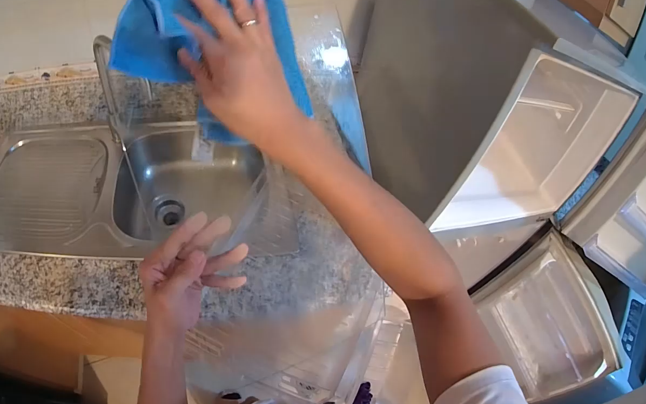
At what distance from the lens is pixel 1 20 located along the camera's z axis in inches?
17.25

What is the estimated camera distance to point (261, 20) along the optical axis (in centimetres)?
26.7

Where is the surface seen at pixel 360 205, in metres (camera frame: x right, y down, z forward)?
(0.031, 0.003, 0.278)

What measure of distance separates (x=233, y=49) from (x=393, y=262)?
0.225 meters

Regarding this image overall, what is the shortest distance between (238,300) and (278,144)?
415 millimetres

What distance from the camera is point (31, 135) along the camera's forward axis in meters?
0.660

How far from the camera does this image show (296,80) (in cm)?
30.5

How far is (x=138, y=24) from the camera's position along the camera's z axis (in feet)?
0.709

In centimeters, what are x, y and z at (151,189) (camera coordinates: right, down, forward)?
(-46.0, -2.6, 81.3)

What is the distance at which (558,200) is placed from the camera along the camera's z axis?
2.586 ft

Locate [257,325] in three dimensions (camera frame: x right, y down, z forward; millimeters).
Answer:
(-110, 229, 570)

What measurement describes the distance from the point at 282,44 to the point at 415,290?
26.2 cm

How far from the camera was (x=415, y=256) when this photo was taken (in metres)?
0.281

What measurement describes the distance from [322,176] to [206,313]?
1.380 ft

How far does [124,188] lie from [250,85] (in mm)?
663

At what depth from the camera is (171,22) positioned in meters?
0.206

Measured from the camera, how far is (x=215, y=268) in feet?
1.097

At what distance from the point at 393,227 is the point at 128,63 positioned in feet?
0.866
